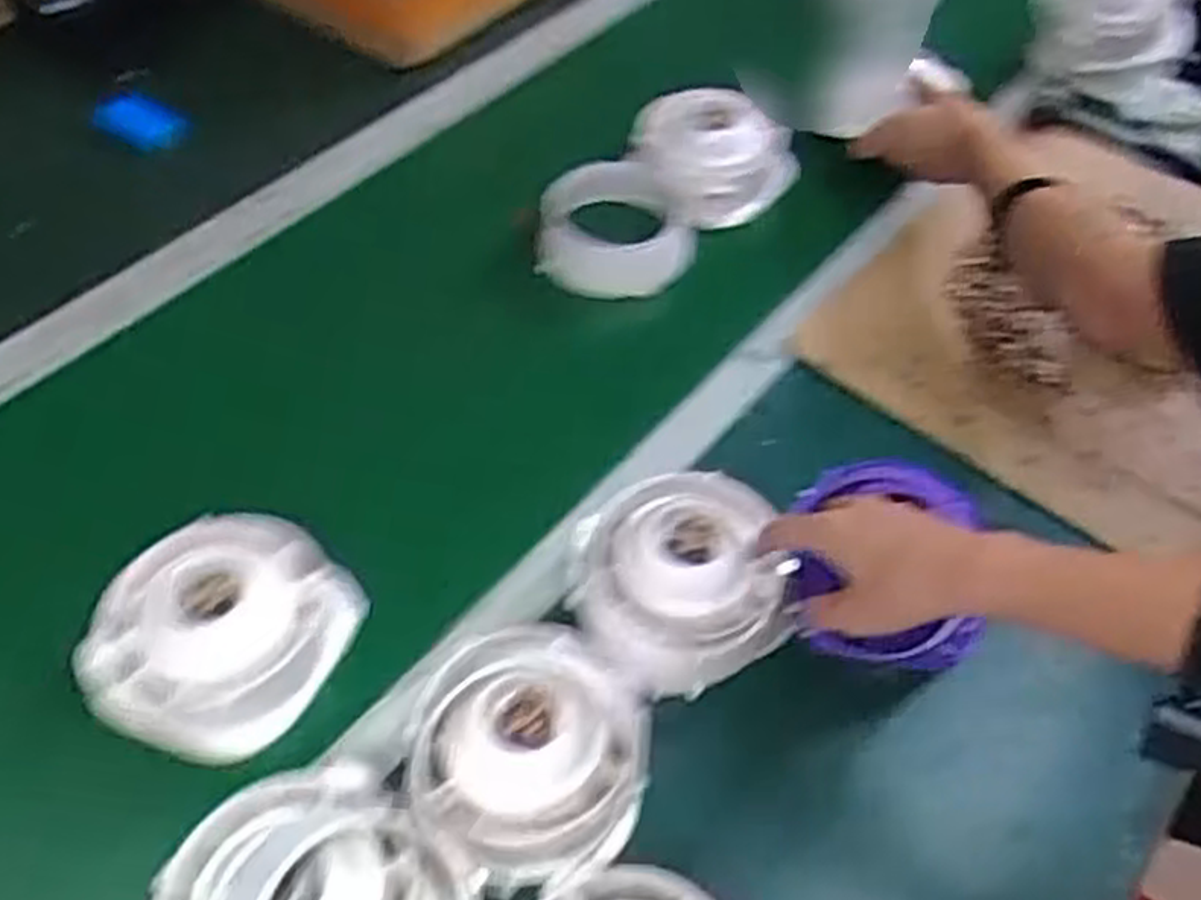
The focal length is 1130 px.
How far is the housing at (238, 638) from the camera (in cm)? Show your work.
Edge pixels: (300, 525), (139, 743)
Real size: about 17.3 cm
Size in pixels = sqrt((300 - 139)^2 + (743 - 525)^2) = 271 px
Depth = focal length * real size / size in pixels = 1130 * 17.3 / 271 = 72.1 cm
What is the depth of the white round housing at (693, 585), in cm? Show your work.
Edge pixels: (568, 581), (787, 581)
Real size: about 14.1 cm
Size in pixels = 787 - 568 = 219 px
Depth = focal length * real size / size in pixels = 1130 * 14.1 / 219 = 72.8 cm
